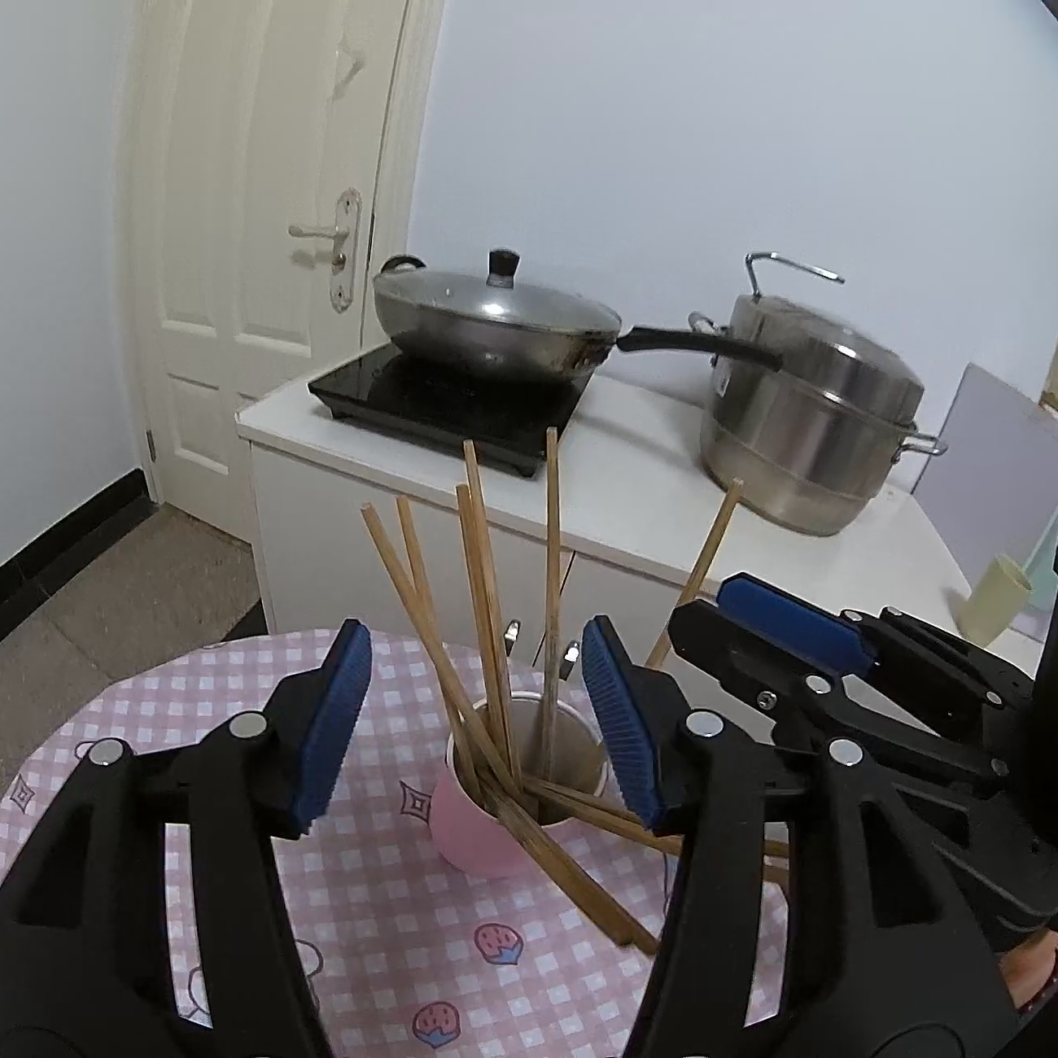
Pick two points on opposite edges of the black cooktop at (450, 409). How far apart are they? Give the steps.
Physical span: about 28.3 cm
Edge pixels: (308, 387), (564, 427)
Apparent span = sqrt((564 - 308)^2 + (427 - 387)^2) = 259 px
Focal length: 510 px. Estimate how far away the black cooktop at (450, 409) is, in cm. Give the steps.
Depth = focal length * physical span / apparent span = 510 * 28.3 / 259 = 55.7 cm
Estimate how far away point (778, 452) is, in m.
0.49
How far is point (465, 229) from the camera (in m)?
0.80
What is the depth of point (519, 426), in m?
0.53
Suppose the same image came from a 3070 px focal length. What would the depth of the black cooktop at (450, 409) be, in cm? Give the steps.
Depth = focal length * physical span / apparent span = 3070 * 28.3 / 259 = 335.4 cm
